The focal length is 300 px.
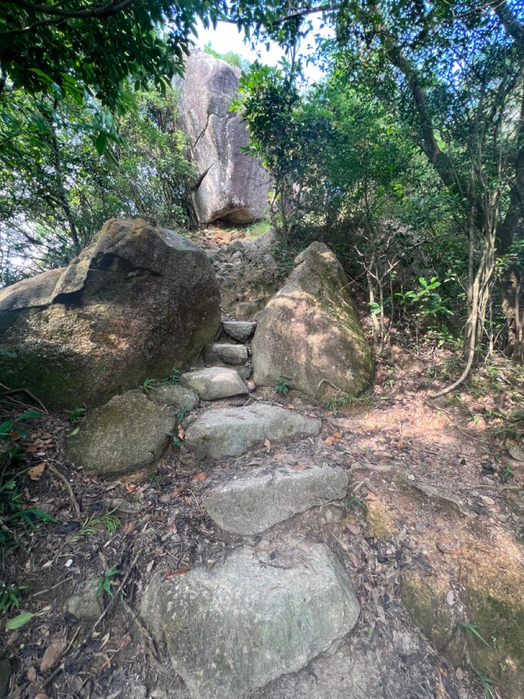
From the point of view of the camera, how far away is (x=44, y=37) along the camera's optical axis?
2055 millimetres

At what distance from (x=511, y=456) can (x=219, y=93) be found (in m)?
12.9

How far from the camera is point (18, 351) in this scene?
2.84 meters

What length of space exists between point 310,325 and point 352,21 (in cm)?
379

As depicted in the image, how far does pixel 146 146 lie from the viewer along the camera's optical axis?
308 inches

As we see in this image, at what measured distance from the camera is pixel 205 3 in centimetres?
216

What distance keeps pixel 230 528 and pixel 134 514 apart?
0.77 meters

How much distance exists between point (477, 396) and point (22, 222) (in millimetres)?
7848

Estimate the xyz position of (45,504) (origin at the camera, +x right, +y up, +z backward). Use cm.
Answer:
(-163, -116, -223)

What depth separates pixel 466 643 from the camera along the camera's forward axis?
1827 millimetres

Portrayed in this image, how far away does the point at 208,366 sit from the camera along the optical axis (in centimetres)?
395

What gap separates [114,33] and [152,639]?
4.05 m

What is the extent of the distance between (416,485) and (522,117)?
4069 millimetres

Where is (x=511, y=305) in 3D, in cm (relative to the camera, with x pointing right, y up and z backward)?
(320, 56, -382)

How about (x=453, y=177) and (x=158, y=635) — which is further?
(x=453, y=177)

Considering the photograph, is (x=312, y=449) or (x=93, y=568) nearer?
(x=93, y=568)

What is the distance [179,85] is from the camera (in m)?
11.0

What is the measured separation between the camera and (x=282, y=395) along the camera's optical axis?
3709mm

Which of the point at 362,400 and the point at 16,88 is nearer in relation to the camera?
the point at 16,88

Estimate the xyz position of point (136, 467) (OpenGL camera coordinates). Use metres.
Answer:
(-1.13, -1.06, -2.67)

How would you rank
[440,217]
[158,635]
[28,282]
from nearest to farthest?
[158,635]
[28,282]
[440,217]

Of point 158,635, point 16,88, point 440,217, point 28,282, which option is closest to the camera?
point 158,635

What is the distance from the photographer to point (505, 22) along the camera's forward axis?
3143 mm
